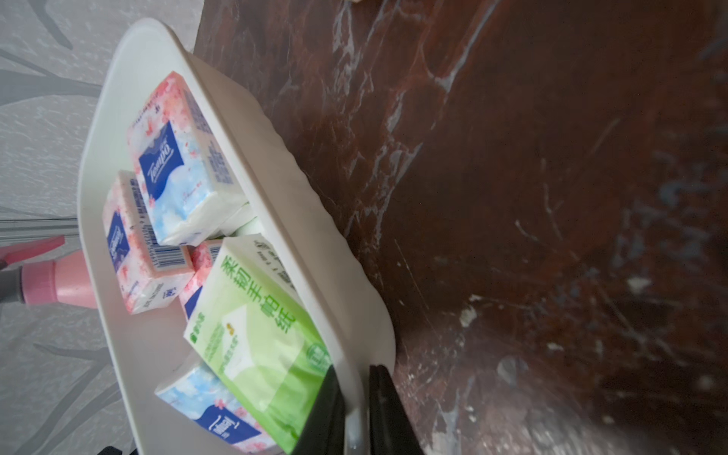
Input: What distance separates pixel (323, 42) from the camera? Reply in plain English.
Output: The depth is 0.161m.
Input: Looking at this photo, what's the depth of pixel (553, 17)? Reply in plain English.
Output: Depth: 0.082m.
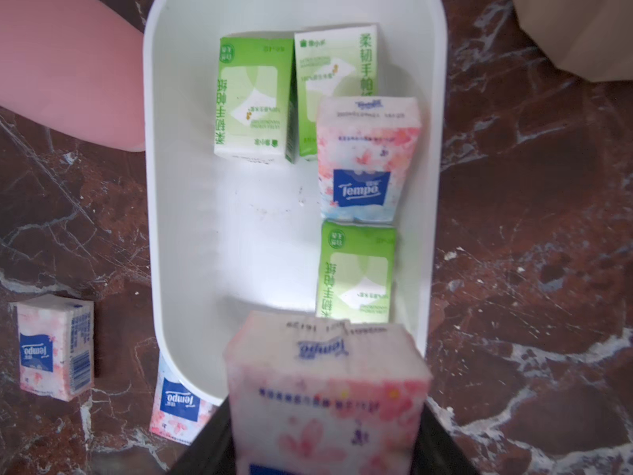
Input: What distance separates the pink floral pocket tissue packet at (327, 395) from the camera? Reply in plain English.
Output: The depth is 0.062m.
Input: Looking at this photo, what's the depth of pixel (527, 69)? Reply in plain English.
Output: Depth: 0.187m.
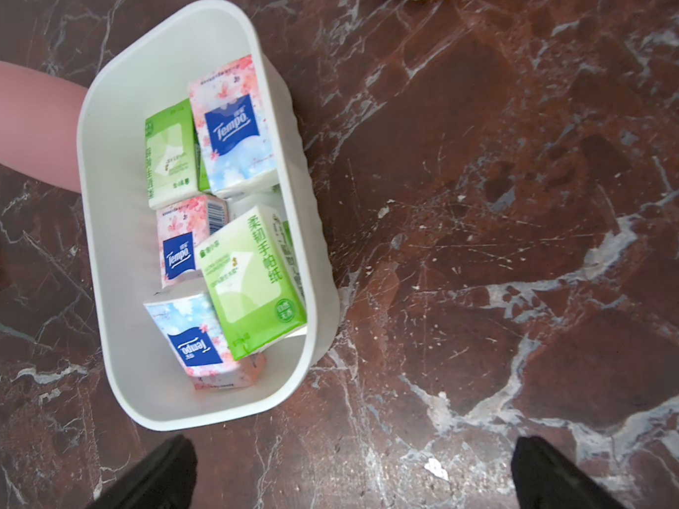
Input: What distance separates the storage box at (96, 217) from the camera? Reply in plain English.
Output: The depth is 0.251m.
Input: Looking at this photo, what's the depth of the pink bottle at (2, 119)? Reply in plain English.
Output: Depth: 0.240m.
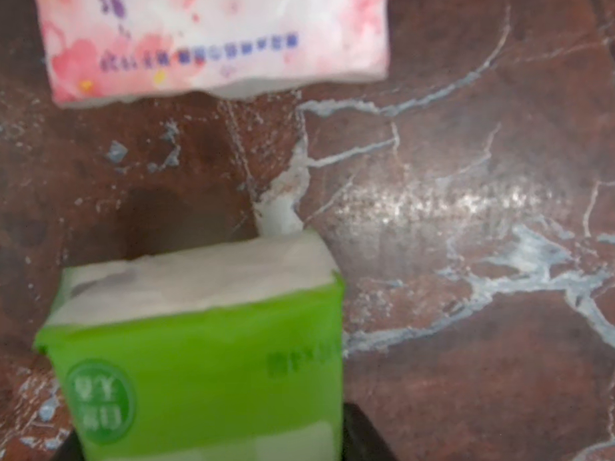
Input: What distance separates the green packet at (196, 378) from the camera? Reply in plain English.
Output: The depth is 0.069m.
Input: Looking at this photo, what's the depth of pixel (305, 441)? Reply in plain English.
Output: Depth: 0.078m.
